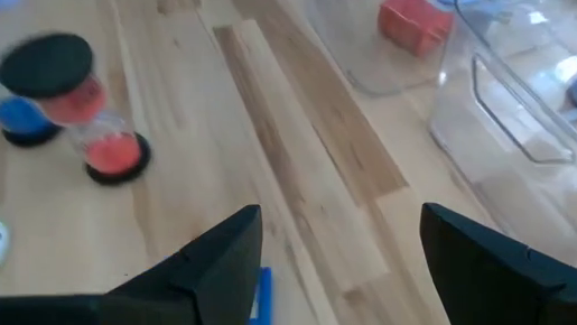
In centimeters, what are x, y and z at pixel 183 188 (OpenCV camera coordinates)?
(-7.5, 1.9, 26.7)

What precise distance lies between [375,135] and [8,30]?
373mm

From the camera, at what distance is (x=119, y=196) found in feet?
0.87

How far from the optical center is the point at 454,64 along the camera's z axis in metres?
0.33

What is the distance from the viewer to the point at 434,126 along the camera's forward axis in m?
0.29

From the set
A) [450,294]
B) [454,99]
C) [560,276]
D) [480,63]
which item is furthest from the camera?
[454,99]

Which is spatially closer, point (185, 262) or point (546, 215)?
point (185, 262)

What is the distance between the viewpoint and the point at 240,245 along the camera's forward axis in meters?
0.08

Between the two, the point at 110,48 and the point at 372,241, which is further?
the point at 110,48

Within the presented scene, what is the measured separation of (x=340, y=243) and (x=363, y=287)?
0.102ft

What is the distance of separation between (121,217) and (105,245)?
0.80 inches

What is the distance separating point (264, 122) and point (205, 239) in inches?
8.68

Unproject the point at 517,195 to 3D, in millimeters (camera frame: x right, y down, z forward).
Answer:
(166, 24, 250)

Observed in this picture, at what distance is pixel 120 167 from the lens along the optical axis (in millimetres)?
266

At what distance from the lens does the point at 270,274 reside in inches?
8.60

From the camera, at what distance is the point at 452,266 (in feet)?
0.28

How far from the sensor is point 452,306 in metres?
0.09

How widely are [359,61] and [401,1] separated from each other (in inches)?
2.72

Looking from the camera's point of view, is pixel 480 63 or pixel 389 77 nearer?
pixel 480 63

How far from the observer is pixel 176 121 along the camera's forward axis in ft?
0.99

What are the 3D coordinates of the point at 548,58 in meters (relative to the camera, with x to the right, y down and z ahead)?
(0.248, -0.099, 0.323)

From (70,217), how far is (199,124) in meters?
0.11

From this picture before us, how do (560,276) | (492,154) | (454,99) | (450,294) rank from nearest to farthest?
(560,276)
(450,294)
(492,154)
(454,99)
